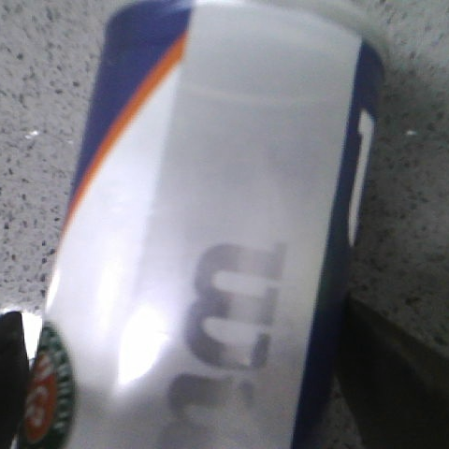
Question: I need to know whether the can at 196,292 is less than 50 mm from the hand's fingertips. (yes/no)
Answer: Yes.

